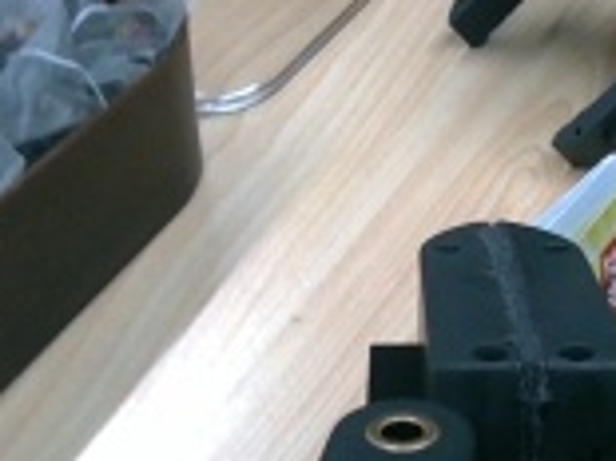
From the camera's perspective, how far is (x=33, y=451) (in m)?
0.256

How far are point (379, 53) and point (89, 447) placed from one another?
22.3cm

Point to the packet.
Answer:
(610, 224)

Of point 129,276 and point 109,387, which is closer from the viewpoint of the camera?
point 109,387

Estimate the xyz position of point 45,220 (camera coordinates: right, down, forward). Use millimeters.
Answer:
(-73, -2, 258)

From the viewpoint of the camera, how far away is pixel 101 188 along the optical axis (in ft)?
0.903

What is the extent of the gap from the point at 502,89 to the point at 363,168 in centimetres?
8.4

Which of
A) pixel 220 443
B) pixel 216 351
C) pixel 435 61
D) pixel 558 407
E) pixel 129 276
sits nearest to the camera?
pixel 558 407

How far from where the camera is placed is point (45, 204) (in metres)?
0.255

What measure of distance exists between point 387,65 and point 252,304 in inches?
5.83

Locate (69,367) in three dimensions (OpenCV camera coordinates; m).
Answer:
(-0.073, 0.043, 0.277)

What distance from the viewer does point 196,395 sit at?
0.268 meters

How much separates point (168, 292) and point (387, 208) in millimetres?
86

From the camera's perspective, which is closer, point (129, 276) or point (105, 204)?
point (105, 204)

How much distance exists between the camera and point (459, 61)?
39.5 centimetres

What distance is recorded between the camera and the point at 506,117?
366 mm

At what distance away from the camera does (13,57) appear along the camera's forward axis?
27.2 centimetres

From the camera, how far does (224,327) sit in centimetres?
28.7
